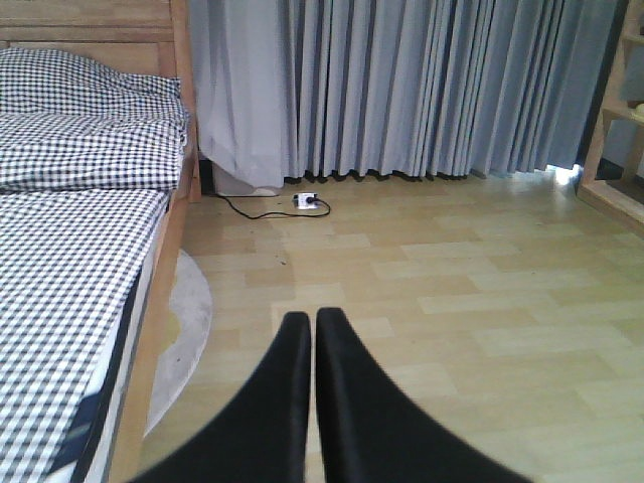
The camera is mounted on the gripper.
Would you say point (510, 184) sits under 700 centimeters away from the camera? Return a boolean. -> True
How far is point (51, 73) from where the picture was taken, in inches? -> Roughly 73.8 inches from the viewpoint.
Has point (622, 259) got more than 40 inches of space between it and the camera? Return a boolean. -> True
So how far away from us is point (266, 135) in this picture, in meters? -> Around 2.383 meters.
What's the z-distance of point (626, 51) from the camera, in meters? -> About 2.334 meters from the camera.
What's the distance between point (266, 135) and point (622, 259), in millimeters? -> The distance is about 1631 millimeters.
